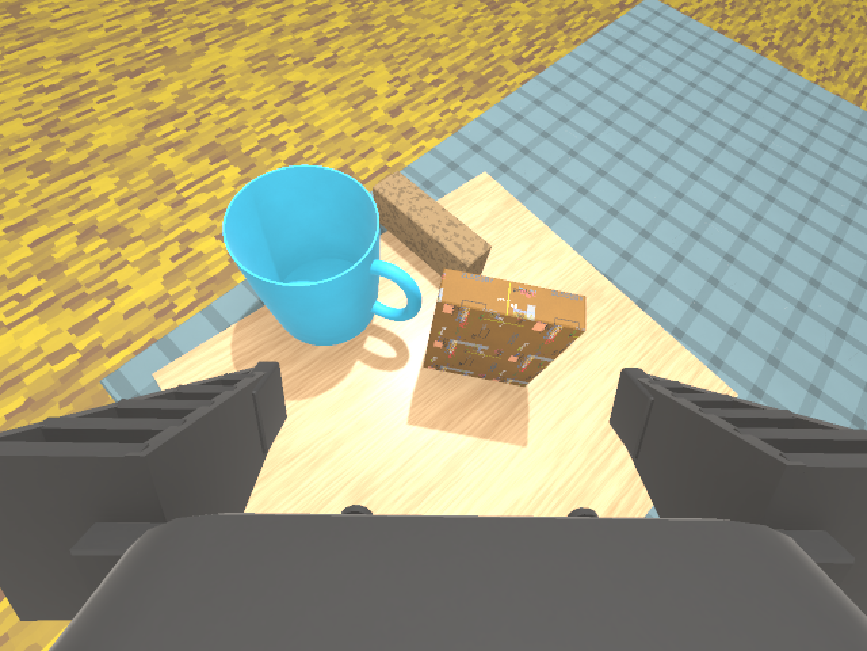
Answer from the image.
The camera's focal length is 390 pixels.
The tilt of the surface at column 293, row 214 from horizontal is 88°.
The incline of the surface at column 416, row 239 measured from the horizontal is 90°.
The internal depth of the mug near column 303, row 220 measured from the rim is 9.6 centimetres.
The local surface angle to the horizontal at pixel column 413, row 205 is 0°.
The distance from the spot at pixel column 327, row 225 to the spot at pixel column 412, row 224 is 6.8 centimetres.
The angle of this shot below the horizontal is 64°.
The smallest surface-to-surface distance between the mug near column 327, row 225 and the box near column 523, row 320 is 1.0 centimetres.
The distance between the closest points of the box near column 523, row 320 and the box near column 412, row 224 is 5.1 centimetres.
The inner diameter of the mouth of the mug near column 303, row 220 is 8.8 centimetres.
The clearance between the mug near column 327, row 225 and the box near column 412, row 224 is 4.2 centimetres.
